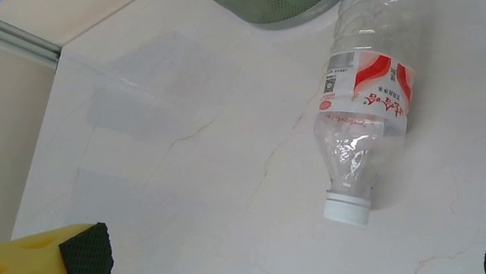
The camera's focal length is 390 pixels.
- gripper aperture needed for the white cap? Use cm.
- About 1.8 centimeters
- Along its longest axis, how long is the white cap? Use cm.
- About 3.0 centimeters
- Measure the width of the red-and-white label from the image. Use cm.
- About 6.3 centimeters
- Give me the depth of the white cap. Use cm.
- About 26.3 centimeters
